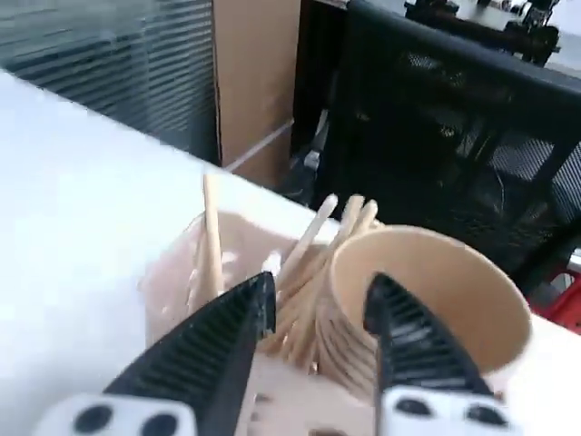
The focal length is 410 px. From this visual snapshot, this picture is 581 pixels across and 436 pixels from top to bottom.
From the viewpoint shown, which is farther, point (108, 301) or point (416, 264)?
point (108, 301)

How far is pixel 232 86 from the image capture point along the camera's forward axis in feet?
3.60

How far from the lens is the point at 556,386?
1.177 ft

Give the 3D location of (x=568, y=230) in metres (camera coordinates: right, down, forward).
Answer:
(0.390, 0.017, 0.594)

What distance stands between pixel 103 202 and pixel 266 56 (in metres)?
0.93

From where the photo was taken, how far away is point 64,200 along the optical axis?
15.90 inches

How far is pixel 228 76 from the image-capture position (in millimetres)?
1065

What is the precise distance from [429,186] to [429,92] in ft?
0.53

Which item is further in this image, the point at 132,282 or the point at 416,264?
the point at 132,282

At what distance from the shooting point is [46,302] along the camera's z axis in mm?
321

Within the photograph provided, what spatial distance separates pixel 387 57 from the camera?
19.23 inches

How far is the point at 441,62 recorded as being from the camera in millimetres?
455

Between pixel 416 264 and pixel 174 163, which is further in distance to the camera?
pixel 174 163

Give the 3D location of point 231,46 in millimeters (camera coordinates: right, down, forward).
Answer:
(-173, -433, 1037)

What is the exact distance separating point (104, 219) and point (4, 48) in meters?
0.47

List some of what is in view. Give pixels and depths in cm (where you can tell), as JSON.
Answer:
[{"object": "basket", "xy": [172, 268]}, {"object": "paper cup", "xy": [437, 292], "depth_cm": 18.8}, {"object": "standing chopsticks", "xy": [211, 236], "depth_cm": 19.1}]

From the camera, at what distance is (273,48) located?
4.056ft

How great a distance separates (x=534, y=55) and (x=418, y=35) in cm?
75.2
